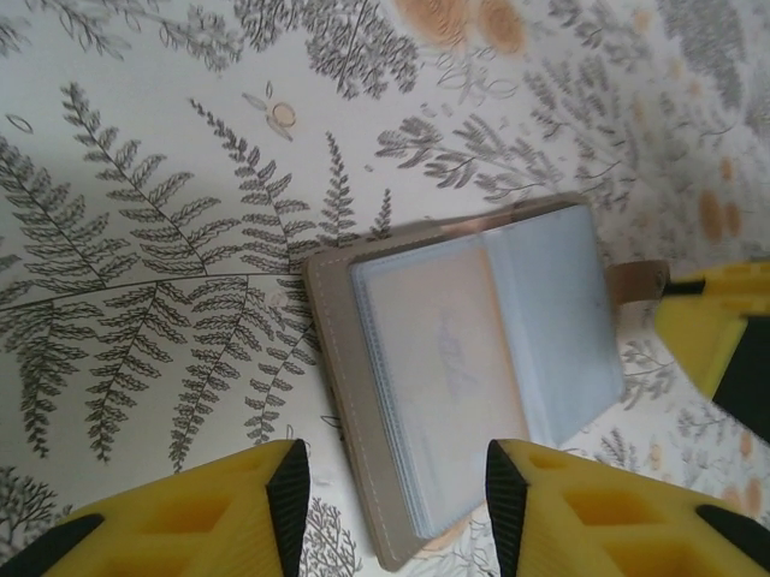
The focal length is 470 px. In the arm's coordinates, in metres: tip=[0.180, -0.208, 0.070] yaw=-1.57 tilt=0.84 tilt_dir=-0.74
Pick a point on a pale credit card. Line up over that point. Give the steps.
Pale credit card: pixel (439, 362)
Spot straight below the gripper: (282, 425)
Gap right in the picture: about 0.051 m
Gap up in the picture: about 0.018 m
Picture right, in the arm's axes = (cos(yaw), sin(yaw)) = (cos(-1.57), sin(-1.57)) = (0.001, -1.000)
Picture up, in the arm's axes = (-sin(yaw), cos(yaw)) = (1.000, 0.001)
Move = gap right * picture right + gap up * picture up = 0.051 * (0.001, -1.000) + 0.018 * (1.000, 0.001) = (0.018, -0.051) m
Goal = tip + move = (0.180, -0.208) + (0.018, -0.051) = (0.198, -0.259) m
Length of the move = sqrt(0.018^2 + (-0.051)^2) = 0.054 m
Already lined up (within 0.02 m)? 0.054 >= 0.02, so no
